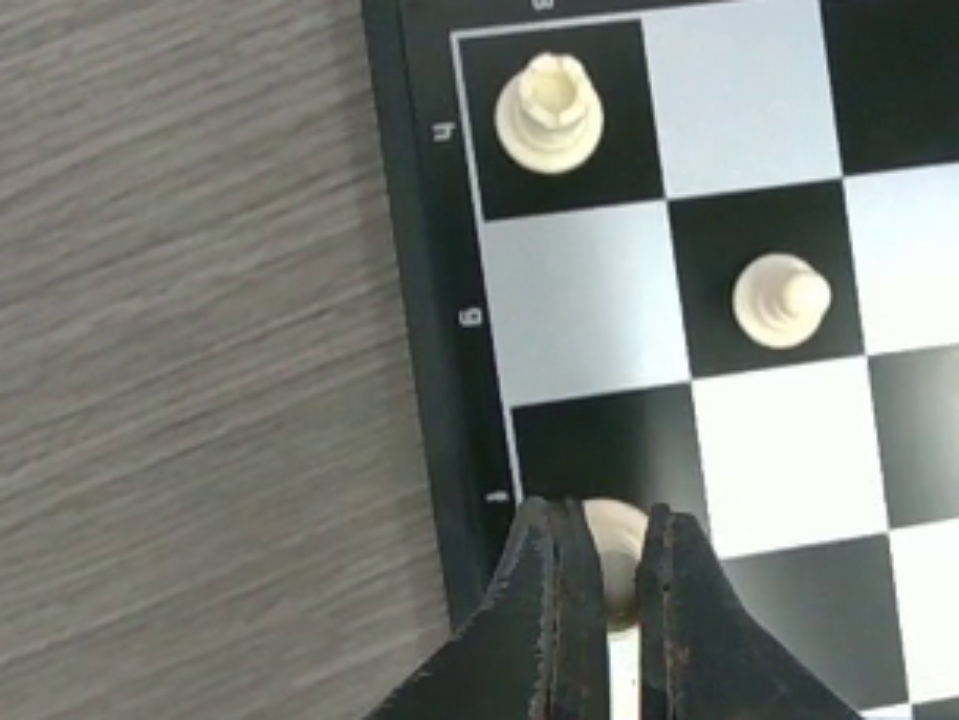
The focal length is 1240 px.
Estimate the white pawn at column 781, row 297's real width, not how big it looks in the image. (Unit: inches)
0.6 inches.
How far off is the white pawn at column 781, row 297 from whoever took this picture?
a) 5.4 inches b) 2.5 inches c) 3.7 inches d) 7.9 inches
d) 7.9 inches
